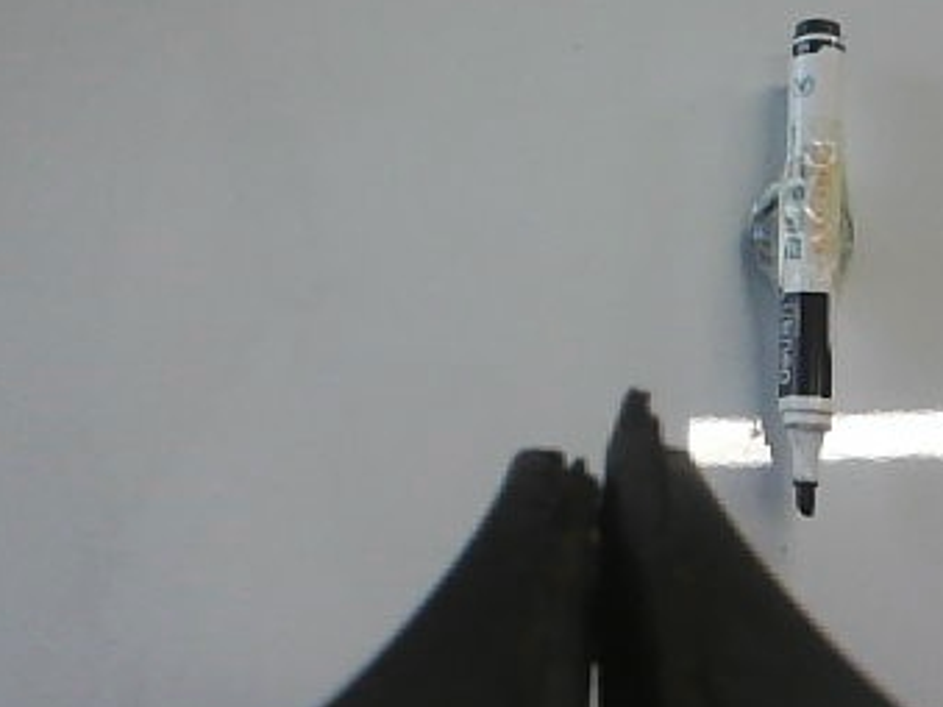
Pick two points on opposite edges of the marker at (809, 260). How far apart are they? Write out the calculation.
True span ≈ 13.2 cm
Opposite edges: (798, 504), (820, 21)
Span in pixels = √((820 − 798)² + (504 − 21)²) = 484 px
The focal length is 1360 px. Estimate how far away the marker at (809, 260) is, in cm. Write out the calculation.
Depth = focal length × true span / span in pixels = 1360 × 13.2 / 484 = 37.1 cm
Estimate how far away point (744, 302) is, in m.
0.38
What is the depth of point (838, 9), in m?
0.41
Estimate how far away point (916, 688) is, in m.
0.36
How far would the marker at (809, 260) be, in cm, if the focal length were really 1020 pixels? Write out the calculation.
Depth = focal length × true span / span in pixels = 1020 × 13.2 / 484 = 27.8 cm
